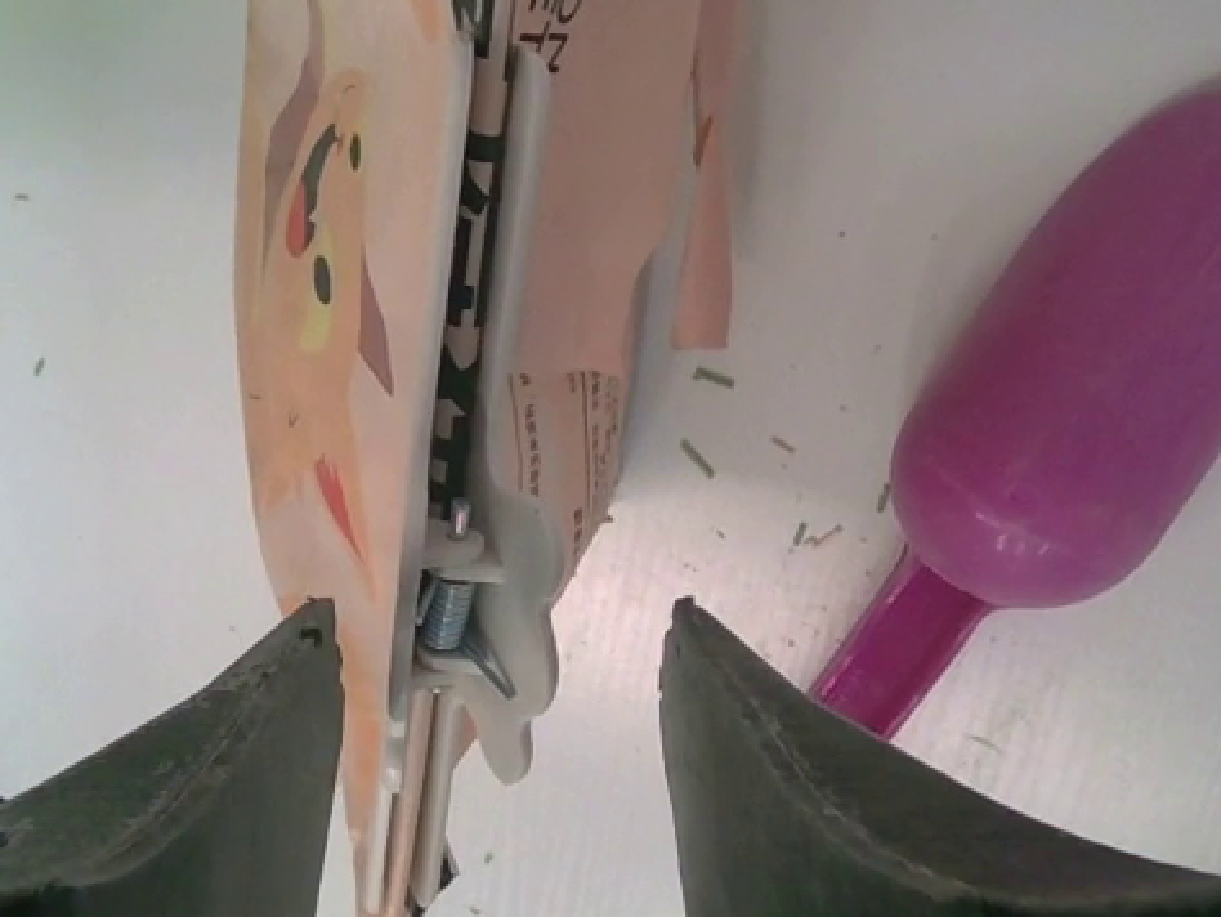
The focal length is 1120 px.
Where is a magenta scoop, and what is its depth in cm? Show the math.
Pixel: (1152, 300)
Edges: (967, 330), (1194, 486)
Apparent size = √((1194 - 967)² + (486 - 330)²) = 275 px
Actual size ≈ 5.6 cm
Distance from the camera = focal length · actual size / apparent size = 1120 · 5.6 / 275 = 22.8 cm
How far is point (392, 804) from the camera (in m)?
0.188
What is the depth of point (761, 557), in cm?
30.2
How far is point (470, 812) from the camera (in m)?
0.380
